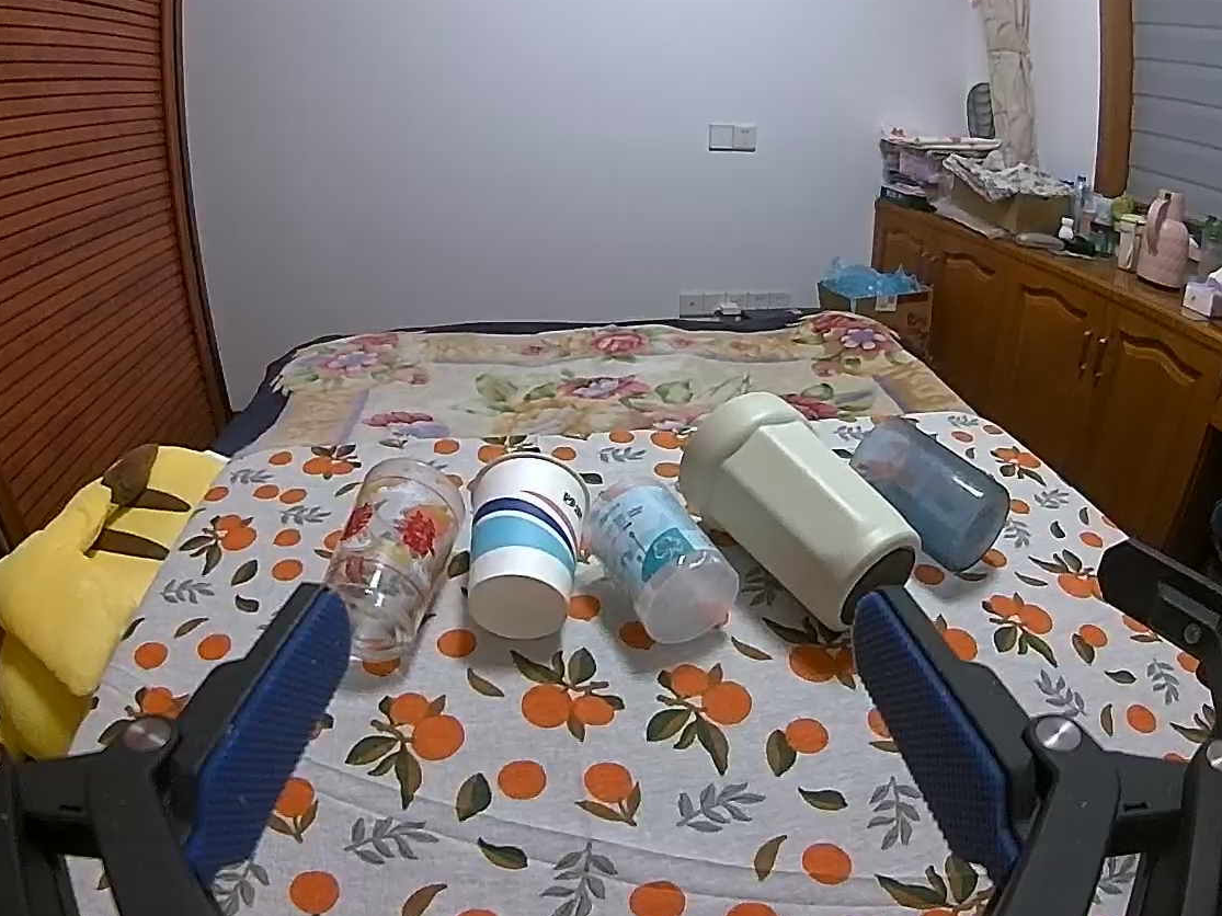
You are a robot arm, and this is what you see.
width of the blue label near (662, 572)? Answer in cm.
about 5cm

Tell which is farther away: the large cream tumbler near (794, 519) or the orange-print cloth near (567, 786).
the large cream tumbler

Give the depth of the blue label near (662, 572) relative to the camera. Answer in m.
about 0.32m

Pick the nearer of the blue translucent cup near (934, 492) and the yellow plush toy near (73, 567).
the blue translucent cup

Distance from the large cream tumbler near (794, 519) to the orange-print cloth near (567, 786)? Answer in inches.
about 7in

